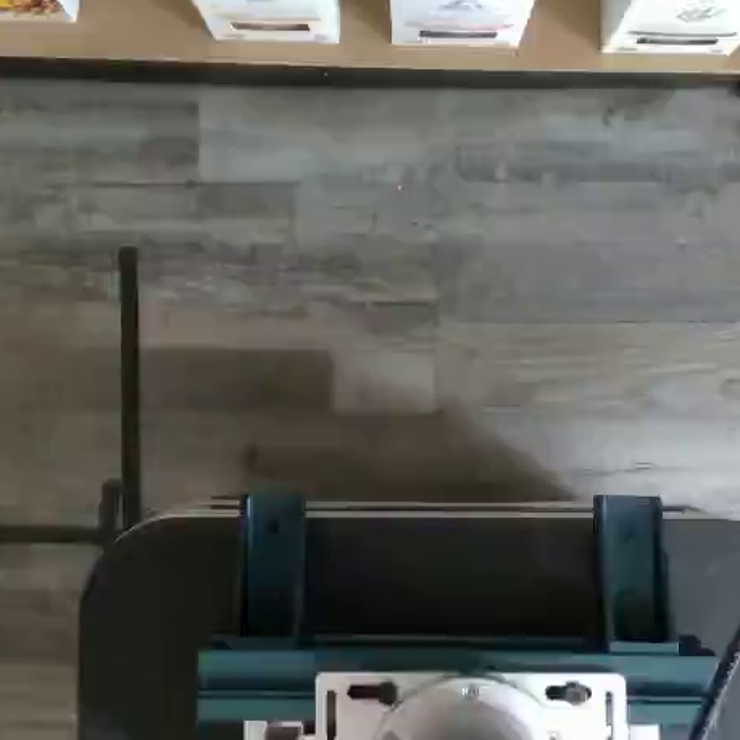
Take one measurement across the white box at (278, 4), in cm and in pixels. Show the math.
True size ≈ 12.8 cm
Edge pixels: (197, 4), (339, 4)
Size in pixels = 339 - 197 = 142 px
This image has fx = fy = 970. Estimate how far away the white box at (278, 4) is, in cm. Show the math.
Distance = focal length · true size / size in pixels = 970 · 12.8 / 142 = 87.4 cm
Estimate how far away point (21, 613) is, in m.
1.019
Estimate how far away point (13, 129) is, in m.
1.002
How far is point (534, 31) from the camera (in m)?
0.963
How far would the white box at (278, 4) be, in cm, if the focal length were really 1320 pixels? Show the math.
Distance = focal length · true size / size in pixels = 1320 · 12.8 / 142 = 119.0 cm
